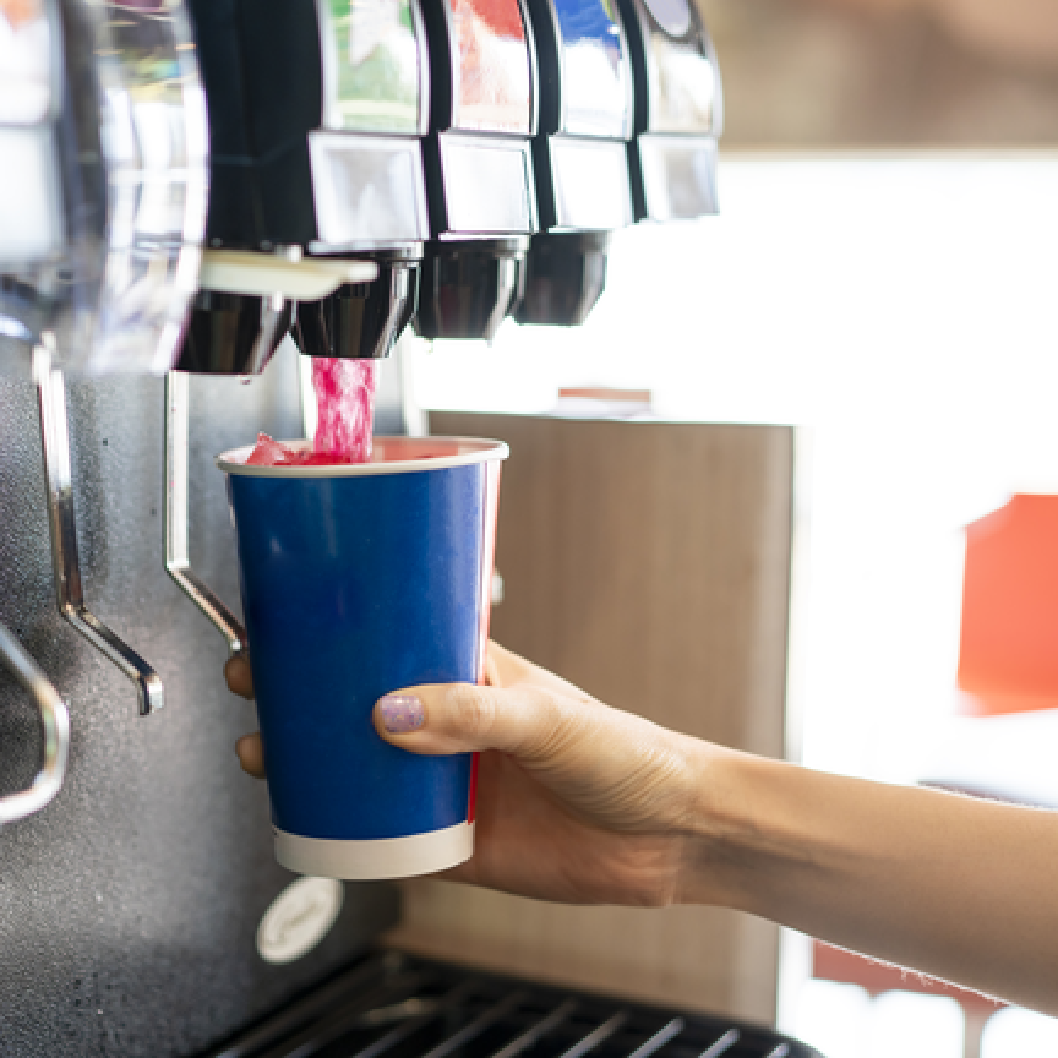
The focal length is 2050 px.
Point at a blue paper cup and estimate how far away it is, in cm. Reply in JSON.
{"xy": [363, 640], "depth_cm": 60.2}
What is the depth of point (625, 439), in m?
0.848
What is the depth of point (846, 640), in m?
0.845
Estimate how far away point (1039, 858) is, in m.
0.690
